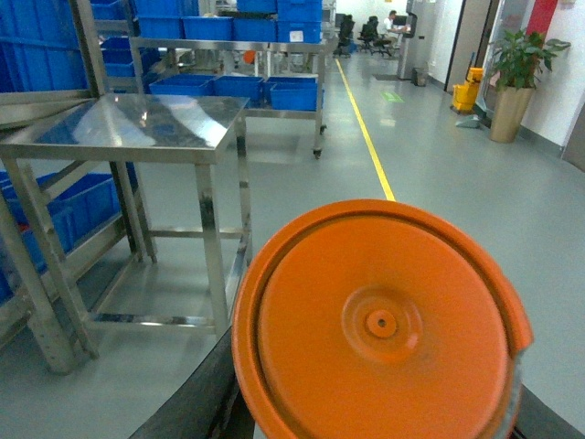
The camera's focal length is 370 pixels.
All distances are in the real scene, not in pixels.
Going straight from point (30, 303) to point (517, 309) covers 1280 mm.
In camera coordinates, point (536, 424) has a depth of 67 mm.
Point (517, 309) has a depth from the camera of 65 mm.
Relative to the camera, point (216, 380) sits at a depth of 69 mm.
As the crow flies, point (259, 347) to point (379, 192) is 2580 mm.
